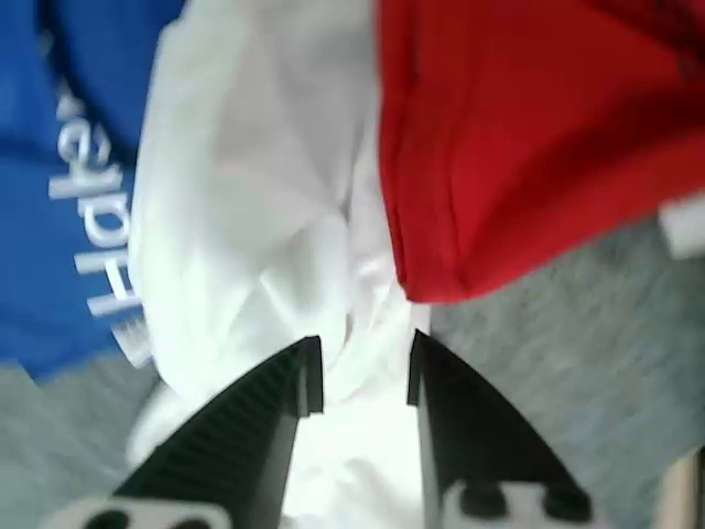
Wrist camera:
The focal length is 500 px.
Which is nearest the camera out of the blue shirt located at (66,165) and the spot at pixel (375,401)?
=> Should be the blue shirt located at (66,165).
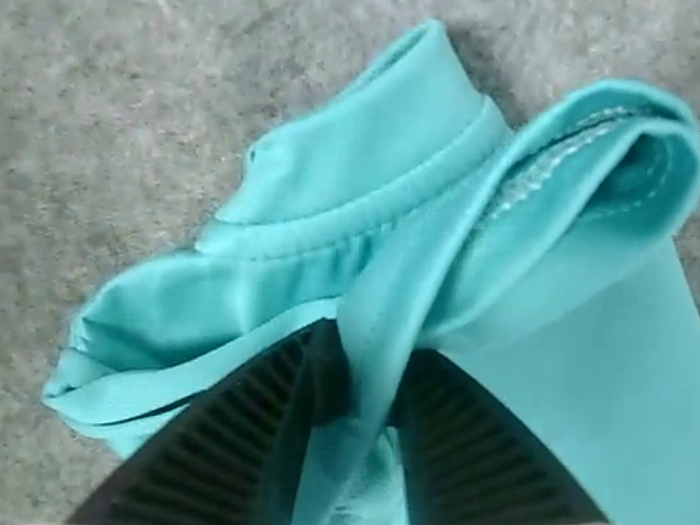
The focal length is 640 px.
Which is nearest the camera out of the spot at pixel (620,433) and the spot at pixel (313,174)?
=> Should be the spot at pixel (313,174).
